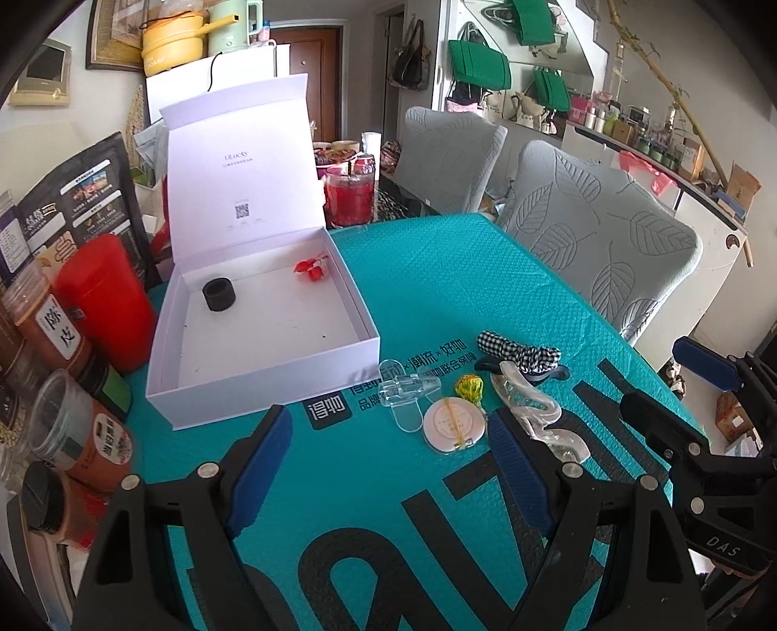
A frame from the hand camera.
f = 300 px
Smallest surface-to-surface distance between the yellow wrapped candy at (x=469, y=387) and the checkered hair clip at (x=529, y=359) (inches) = 1.5 inches
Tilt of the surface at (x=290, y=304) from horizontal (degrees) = 1 degree
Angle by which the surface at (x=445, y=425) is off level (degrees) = 6 degrees
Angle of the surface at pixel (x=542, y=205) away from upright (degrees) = 23 degrees
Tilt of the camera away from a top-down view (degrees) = 45 degrees
